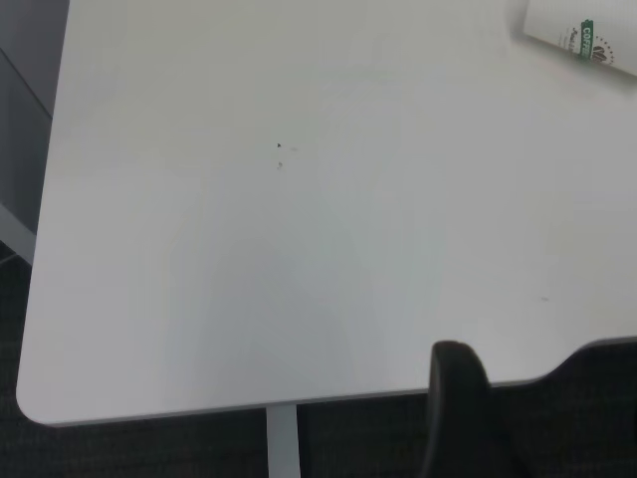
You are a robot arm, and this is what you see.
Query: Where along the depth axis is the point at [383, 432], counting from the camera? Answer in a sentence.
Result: The camera sees the point at [383, 432] at a depth of 1221 millimetres.
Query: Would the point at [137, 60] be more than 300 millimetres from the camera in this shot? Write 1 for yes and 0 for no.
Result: 1
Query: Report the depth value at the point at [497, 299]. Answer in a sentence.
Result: The depth of the point at [497, 299] is 501 millimetres.
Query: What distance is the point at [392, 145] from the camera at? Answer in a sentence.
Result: The camera is separated from the point at [392, 145] by 572 millimetres.
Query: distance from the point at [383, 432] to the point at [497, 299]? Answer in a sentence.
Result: A string stretched from the point at [383, 432] to the point at [497, 299] would measure 792 millimetres.
